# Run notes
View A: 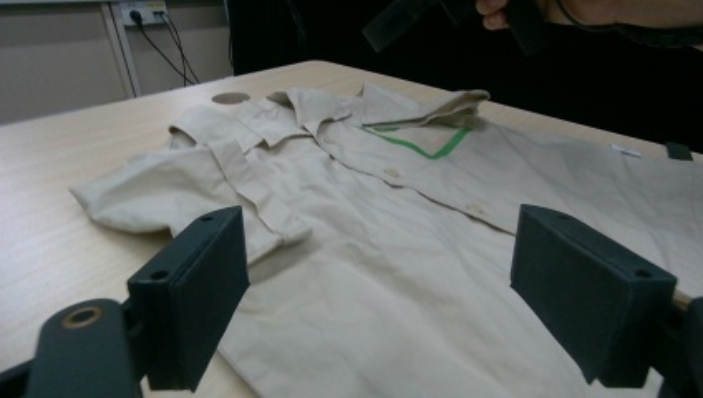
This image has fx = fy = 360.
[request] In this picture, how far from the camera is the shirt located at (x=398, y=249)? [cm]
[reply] 23.7 centimetres.
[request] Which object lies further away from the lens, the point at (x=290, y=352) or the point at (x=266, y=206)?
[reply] The point at (x=266, y=206).
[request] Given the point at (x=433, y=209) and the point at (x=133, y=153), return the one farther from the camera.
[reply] The point at (x=133, y=153).
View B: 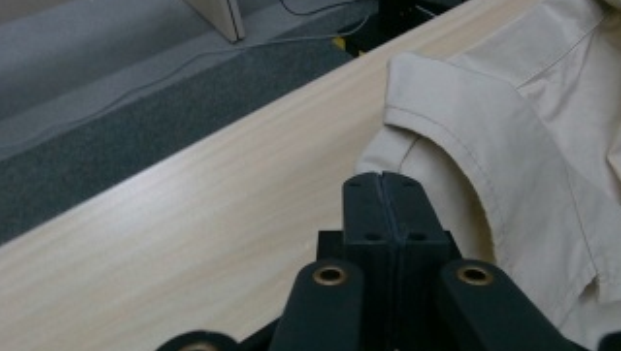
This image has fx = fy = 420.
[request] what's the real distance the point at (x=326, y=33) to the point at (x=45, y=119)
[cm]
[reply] 101.0 centimetres.
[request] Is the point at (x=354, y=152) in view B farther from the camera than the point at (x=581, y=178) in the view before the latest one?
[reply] No.
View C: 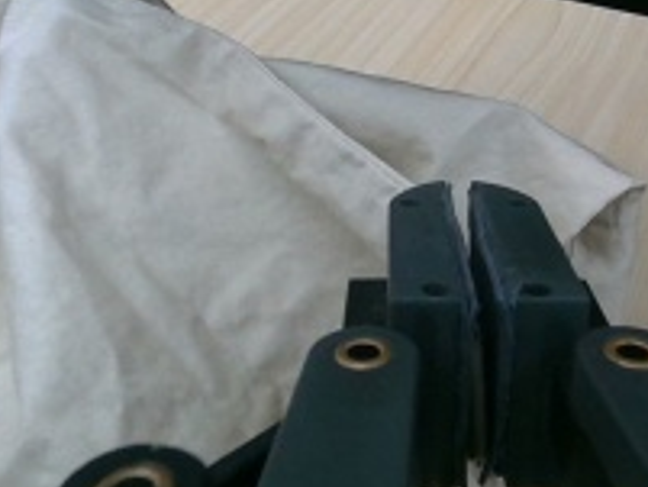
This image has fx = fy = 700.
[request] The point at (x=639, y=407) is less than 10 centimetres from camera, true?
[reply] Yes.
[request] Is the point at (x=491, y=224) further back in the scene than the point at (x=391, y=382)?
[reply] Yes.
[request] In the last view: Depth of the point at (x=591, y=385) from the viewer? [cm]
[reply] 6.5 centimetres.
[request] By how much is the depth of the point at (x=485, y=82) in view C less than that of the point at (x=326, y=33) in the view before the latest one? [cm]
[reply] 131.5 centimetres.
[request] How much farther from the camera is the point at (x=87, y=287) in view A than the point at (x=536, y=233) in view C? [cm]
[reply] 10.8 centimetres.
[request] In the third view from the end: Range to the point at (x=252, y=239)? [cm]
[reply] 23.9 centimetres.
